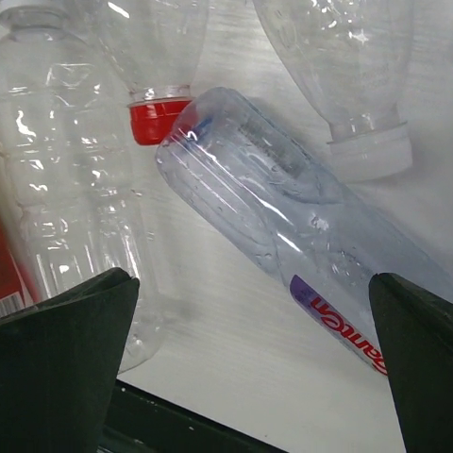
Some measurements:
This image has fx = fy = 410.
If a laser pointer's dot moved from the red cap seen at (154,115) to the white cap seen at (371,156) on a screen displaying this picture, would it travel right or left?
Right
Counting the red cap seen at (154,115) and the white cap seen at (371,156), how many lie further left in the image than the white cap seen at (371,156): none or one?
One
